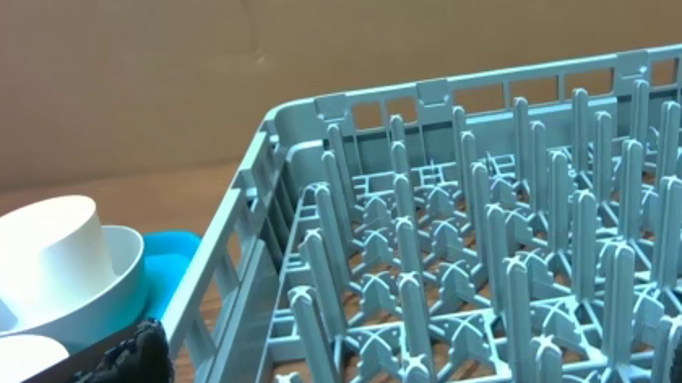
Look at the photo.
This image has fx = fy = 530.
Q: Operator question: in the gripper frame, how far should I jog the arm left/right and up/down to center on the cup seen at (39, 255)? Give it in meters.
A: left by 0.244 and down by 0.126
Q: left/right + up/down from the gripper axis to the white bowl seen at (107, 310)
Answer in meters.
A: left by 0.220 and down by 0.181
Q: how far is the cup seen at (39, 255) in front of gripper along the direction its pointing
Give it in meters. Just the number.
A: 0.204
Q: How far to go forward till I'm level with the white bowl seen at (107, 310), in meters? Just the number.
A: 0.215
